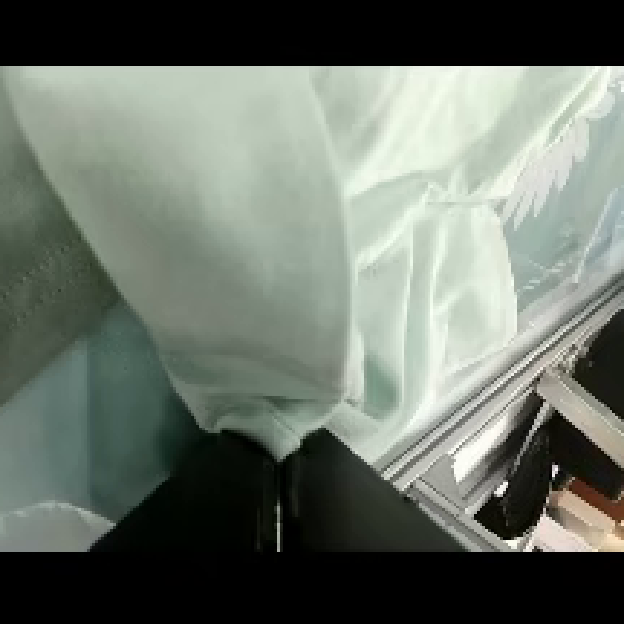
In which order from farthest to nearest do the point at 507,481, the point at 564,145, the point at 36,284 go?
the point at 507,481
the point at 564,145
the point at 36,284

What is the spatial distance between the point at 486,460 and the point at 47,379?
44.5cm

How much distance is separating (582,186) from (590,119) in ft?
0.163

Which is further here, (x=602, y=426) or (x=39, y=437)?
(x=602, y=426)

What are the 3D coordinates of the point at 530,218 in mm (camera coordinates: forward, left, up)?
(328, -102, 44)

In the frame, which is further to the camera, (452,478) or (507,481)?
(507,481)

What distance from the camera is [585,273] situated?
46.7cm

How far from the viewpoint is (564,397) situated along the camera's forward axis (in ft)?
1.606

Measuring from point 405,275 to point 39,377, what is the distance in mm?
126

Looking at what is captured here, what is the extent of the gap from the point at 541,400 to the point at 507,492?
0.106 meters

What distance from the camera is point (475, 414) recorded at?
42.9cm

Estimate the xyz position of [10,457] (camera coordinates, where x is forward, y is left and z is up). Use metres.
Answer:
(0.143, 0.063, -0.031)

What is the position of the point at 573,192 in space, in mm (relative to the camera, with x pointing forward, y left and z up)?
(358, -133, 61)

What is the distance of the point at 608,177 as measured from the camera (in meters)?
0.393

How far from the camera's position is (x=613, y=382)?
543mm

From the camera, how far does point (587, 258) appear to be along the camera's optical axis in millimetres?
451

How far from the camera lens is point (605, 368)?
1.801 ft

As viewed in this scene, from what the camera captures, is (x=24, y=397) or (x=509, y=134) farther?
(x=509, y=134)

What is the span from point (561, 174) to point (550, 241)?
50 mm

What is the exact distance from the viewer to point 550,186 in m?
0.328

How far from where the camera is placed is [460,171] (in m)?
0.230

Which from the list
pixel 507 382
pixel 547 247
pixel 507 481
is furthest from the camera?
pixel 507 481

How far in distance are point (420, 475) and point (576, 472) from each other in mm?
240
